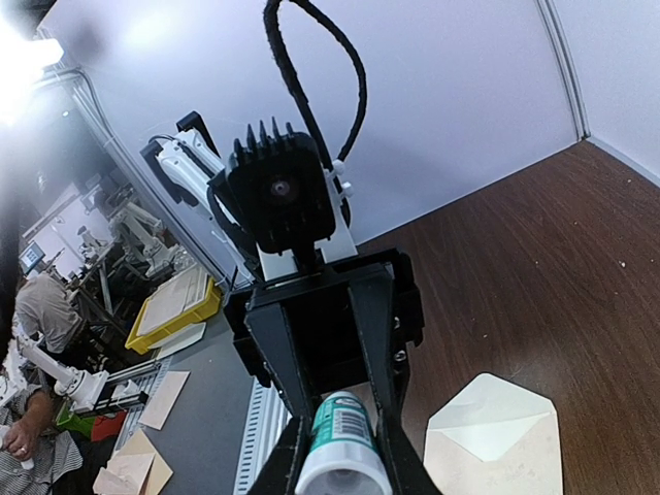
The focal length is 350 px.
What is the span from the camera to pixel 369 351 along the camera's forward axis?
134 mm

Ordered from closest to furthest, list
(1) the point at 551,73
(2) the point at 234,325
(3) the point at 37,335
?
(2) the point at 234,325, (1) the point at 551,73, (3) the point at 37,335

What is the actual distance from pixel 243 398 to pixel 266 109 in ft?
1.886

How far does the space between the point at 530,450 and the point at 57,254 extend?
4.143m

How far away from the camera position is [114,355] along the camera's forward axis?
7.801 ft

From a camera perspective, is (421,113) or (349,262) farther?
(421,113)

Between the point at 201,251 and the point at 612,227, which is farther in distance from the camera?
the point at 201,251

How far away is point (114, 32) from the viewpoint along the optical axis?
1.834ft

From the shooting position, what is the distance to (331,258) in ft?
0.728

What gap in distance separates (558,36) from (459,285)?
1.969 ft

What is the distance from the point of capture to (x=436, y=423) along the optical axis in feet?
1.267

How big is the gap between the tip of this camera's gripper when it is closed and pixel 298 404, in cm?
3.3

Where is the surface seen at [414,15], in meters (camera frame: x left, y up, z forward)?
(-0.158, 0.460, 0.586)

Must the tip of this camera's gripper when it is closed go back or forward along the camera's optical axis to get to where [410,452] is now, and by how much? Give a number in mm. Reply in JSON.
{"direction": "back", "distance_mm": 22}

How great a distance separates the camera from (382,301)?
0.496 feet

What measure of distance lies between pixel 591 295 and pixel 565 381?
0.135 m

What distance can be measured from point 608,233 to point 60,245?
4307mm

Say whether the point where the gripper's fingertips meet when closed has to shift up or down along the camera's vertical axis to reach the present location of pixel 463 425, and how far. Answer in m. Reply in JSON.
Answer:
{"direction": "down", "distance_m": 0.164}

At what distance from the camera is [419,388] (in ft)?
1.456

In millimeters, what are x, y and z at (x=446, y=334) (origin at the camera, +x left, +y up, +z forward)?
(-164, -132, 491)

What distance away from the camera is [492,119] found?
27.61 inches

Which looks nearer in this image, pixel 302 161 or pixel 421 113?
pixel 302 161

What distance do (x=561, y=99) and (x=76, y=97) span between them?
1.148 m

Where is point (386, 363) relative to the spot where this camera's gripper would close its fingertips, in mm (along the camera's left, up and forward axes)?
(-18, 9, 37)

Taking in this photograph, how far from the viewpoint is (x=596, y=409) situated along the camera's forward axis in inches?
11.12

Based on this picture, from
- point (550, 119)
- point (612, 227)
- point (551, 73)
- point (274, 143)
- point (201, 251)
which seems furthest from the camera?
point (201, 251)

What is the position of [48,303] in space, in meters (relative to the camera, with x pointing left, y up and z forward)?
(2.207, -0.450, 2.046)
